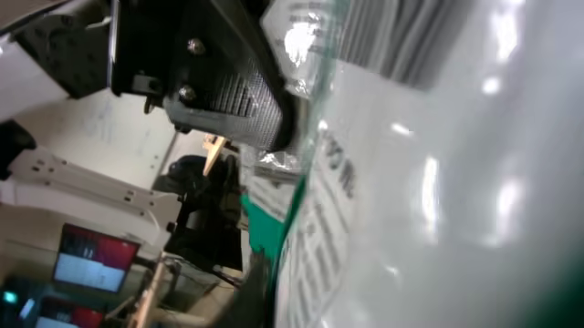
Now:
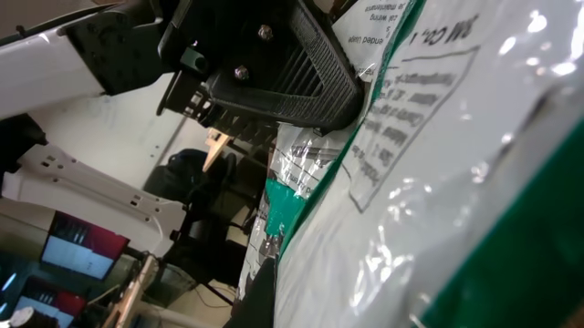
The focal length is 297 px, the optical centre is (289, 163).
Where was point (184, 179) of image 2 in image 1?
[186, 186]
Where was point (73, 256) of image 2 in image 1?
[85, 271]
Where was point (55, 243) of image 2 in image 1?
[65, 261]
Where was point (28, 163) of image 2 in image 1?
[19, 169]
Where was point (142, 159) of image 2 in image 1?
[143, 171]
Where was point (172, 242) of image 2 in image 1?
[169, 234]
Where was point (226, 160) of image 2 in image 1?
[226, 163]
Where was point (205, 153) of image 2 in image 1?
[204, 157]
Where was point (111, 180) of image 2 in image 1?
[105, 177]
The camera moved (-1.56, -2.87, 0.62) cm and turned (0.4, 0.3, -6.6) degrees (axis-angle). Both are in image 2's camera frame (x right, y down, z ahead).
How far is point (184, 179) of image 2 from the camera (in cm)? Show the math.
Match in image 1: (186, 186)
Lens distortion: small
Corrected for the turn = (186, 186) rotated by (-0.4, -0.3, 6.6) degrees = (182, 176)
Parallax in y = 176 - 179 = -3 px, too small to triangulate
Estimated depth ≈ 244.4 cm
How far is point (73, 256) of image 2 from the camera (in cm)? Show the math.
Match in image 1: (85, 271)
Lens distortion: small
Corrected for the turn = (85, 271) rotated by (-0.4, -0.3, 6.6) degrees = (71, 249)
Parallax in y = 249 - 256 = -7 px, too small to triangulate
Estimated depth ≈ 148.6 cm
